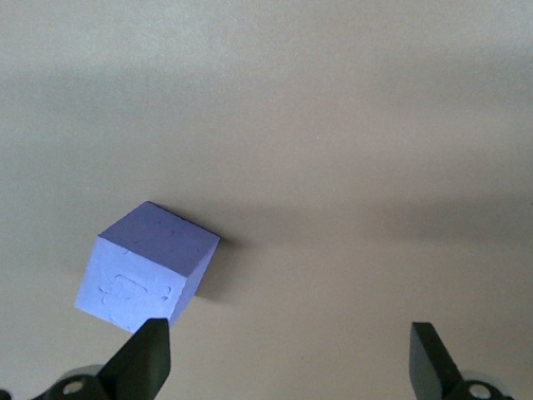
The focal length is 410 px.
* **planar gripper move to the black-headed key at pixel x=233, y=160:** Black-headed key not found.
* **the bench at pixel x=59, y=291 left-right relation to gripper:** Not found.
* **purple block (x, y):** x=147, y=266
